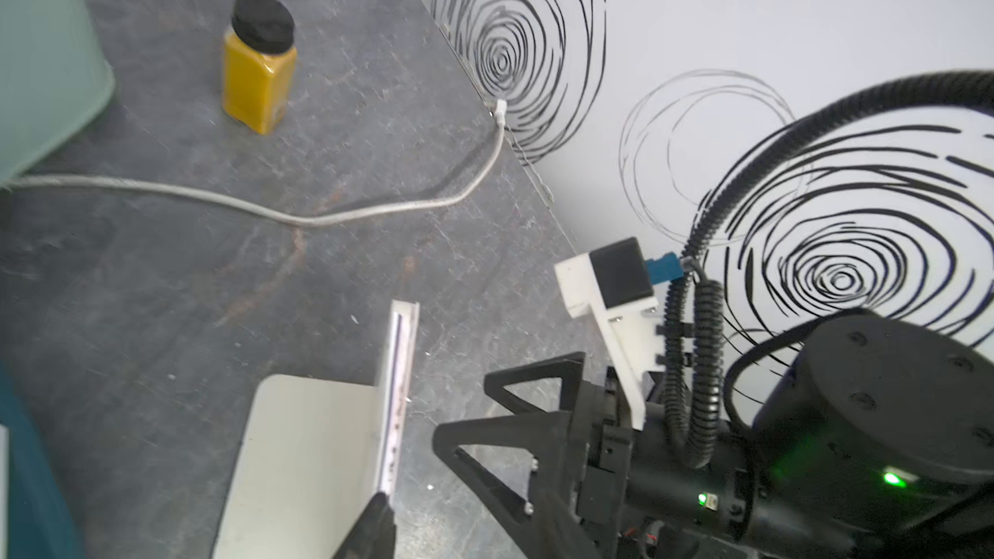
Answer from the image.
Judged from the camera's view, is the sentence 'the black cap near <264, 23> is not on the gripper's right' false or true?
true
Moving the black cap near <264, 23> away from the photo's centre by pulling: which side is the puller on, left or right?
left
